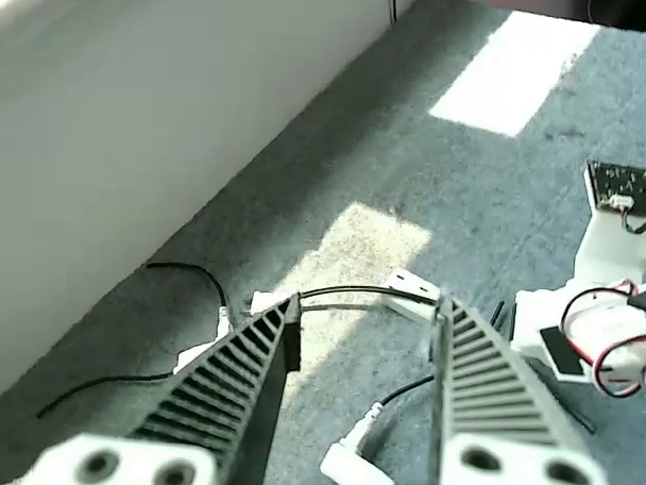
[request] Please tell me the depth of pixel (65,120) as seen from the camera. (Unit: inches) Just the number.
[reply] 15.2
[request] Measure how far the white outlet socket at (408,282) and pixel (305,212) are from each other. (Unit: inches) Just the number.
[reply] 5.4
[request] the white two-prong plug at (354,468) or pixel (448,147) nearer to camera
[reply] white two-prong plug at (354,468)
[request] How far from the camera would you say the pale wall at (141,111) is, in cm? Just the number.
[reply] 43.5
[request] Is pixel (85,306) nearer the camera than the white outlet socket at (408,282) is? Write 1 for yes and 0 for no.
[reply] 0
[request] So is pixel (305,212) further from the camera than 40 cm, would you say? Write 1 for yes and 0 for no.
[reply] 1
